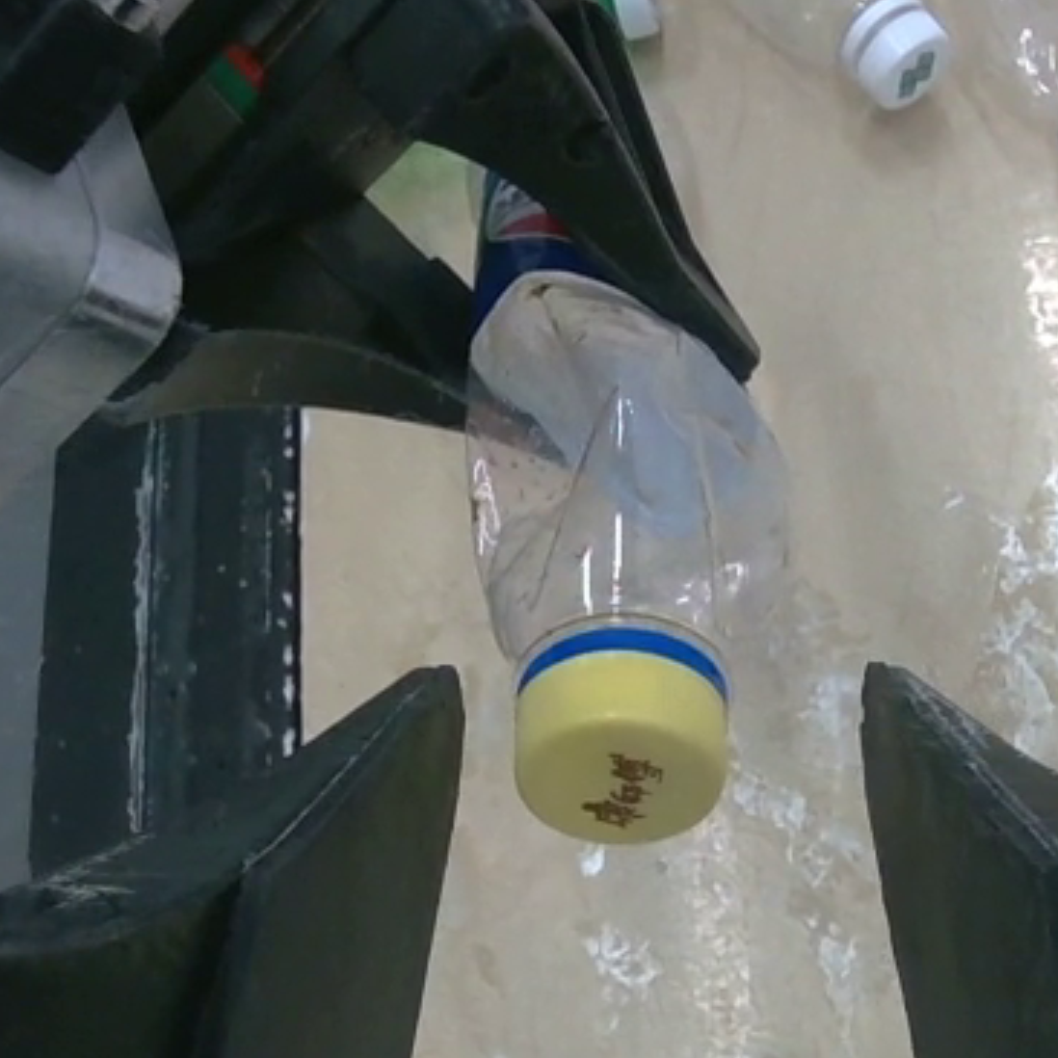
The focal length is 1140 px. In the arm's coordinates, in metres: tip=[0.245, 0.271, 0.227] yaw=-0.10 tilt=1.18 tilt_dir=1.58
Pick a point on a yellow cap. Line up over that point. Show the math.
Yellow cap: at (622, 718)
Going straight down, the gripper lands at: (656, 692)
Gap right in the picture: about -0.004 m
Gap up in the picture: about -0.003 m
Picture right, in the arm's axes = (cos(yaw), sin(yaw)) = (cos(-0.10), sin(-0.10)) = (0.995, -0.100)
Picture up, in the arm's axes = (-sin(yaw), cos(yaw)) = (0.100, 0.995)
Move = gap right * picture right + gap up * picture up = -0.004 * (0.995, -0.100) + (-0.003) * (0.100, 0.995) = (-0.004, -0.003) m
Goal = tip + move = (0.245, 0.271) + (-0.004, -0.003) = (0.241, 0.268) m
Length of the move = sqrt((-0.004)^2 + (-0.003)^2) = 0.005 m
Lined up before the move (within 0.02 m)? 0.005 < 0.02, so yes
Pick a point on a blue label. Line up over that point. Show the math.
Blue label: at (524, 241)
Going straight down, the gripper lands at: (656, 692)
Gap right in the picture: about -0.038 m
Gap up in the picture: about 0.095 m
Picture right, in the arm's axes = (cos(yaw), sin(yaw)) = (cos(-0.10), sin(-0.10)) = (0.995, -0.100)
Picture up, in the arm's axes = (-sin(yaw), cos(yaw)) = (0.100, 0.995)
Move = gap right * picture right + gap up * picture up = -0.038 * (0.995, -0.100) + 0.095 * (0.100, 0.995) = (-0.028, 0.098) m
Goal = tip + move = (0.245, 0.271) + (-0.028, 0.098) = (0.217, 0.369) m
Length of the move = sqrt((-0.028)^2 + 0.098^2) = 0.102 m
Lined up before the move (within 0.02 m)? 0.102 >= 0.02, so no
